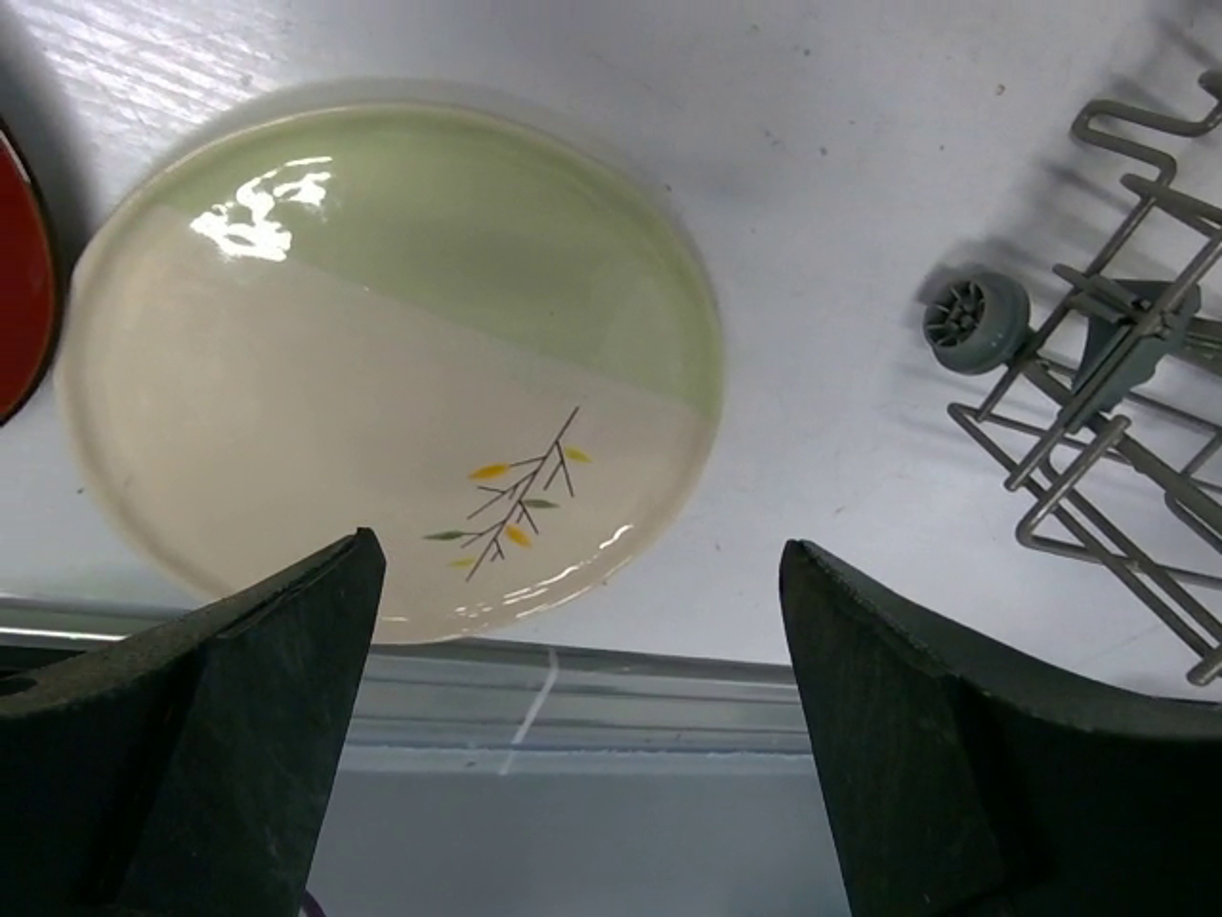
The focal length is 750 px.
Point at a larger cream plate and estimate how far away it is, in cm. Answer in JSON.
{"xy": [413, 323], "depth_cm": 23.0}
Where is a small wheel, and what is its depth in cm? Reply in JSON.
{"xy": [978, 316], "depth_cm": 25.0}
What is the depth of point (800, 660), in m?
0.13
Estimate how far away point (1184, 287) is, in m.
0.19
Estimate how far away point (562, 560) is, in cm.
31.1
